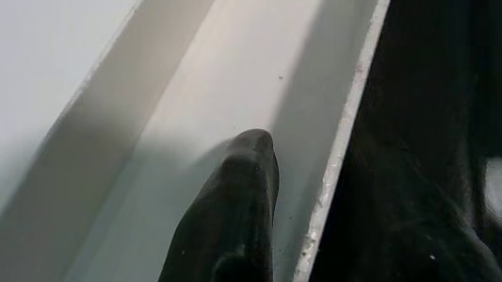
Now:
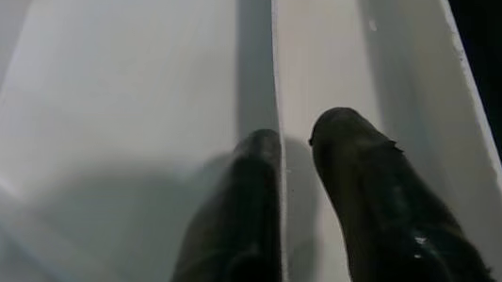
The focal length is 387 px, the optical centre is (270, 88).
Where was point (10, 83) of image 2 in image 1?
out of view
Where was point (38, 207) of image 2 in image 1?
out of view
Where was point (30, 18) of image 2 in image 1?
out of view
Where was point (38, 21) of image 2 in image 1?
out of view
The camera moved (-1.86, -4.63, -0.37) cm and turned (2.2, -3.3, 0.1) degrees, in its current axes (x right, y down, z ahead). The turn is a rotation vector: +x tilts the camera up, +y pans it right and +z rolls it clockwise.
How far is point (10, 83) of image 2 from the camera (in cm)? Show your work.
Match in image 1: out of view, so can't triangulate
Estimated depth ≈ 18.9 cm
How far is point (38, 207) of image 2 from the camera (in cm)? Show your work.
Match in image 1: out of view, so can't triangulate
Estimated depth ≈ 14.6 cm
